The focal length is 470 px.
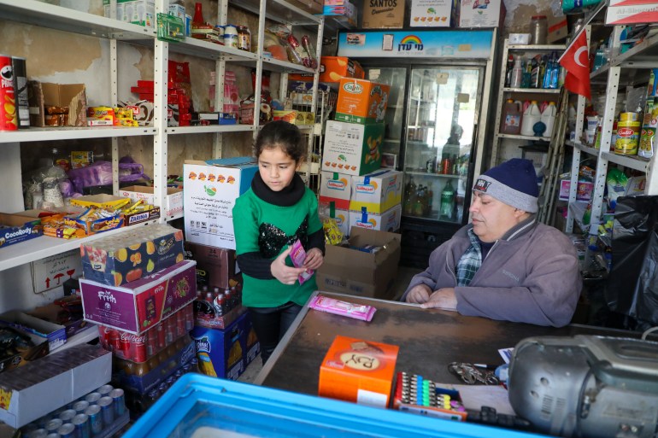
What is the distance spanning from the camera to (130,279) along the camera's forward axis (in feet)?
7.16

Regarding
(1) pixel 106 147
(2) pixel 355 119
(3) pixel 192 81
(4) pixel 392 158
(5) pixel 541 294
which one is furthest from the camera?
(4) pixel 392 158

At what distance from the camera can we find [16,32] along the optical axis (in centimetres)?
211

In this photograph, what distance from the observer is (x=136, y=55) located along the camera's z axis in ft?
9.20

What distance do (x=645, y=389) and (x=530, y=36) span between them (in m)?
4.80

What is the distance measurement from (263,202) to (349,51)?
358cm

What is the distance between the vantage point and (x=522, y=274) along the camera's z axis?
174 centimetres

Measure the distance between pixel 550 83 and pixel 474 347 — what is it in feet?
13.8

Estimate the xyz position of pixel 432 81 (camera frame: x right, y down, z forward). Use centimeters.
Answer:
(119, -157, 533)

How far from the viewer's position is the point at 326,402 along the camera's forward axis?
0.85 m

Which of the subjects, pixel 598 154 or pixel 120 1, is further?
pixel 598 154

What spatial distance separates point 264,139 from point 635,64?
6.57 ft

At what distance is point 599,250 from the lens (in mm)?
2619

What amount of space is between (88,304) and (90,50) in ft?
4.41

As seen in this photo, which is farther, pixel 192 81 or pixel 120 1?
pixel 192 81

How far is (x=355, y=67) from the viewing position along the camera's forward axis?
4945mm

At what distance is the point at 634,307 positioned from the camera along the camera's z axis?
1.70m

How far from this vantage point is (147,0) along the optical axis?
224 cm

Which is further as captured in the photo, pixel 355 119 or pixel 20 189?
pixel 355 119

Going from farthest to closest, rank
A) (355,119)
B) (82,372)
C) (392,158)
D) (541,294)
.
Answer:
(392,158) → (355,119) → (82,372) → (541,294)

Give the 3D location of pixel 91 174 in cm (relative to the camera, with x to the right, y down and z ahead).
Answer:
(-129, -24, 253)

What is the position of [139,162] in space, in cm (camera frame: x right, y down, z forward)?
(-120, -36, 296)

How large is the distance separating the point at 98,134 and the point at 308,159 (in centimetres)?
250
